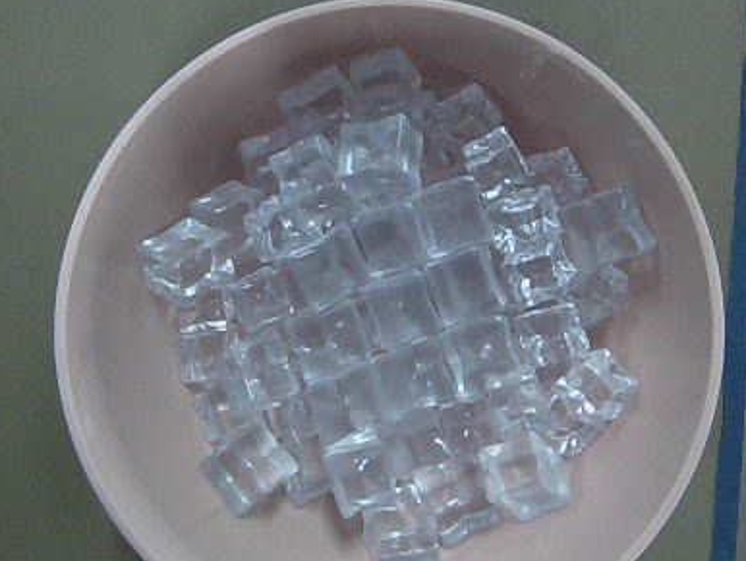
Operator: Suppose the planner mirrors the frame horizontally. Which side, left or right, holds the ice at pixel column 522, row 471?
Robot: left
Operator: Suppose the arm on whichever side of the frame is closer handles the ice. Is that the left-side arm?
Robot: no
